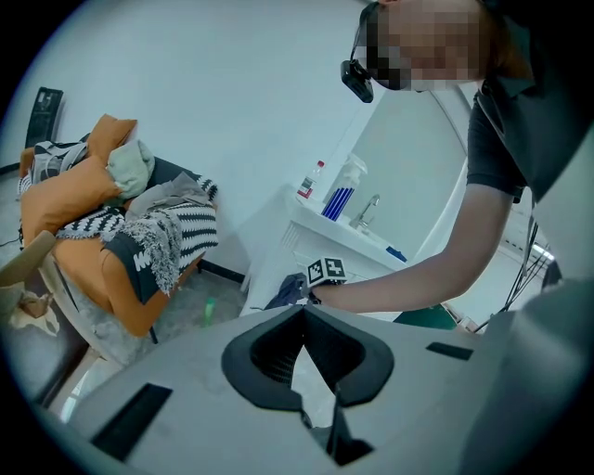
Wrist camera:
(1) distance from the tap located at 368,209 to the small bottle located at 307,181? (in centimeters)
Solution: 46 centimeters.
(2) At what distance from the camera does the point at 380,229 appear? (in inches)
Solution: 48 inches.
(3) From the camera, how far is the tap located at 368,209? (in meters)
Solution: 0.84 meters.
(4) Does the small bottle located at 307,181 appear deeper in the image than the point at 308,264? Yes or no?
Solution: Yes.
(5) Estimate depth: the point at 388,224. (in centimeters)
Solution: 122 centimeters.
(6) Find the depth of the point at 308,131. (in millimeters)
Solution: 676 millimeters.
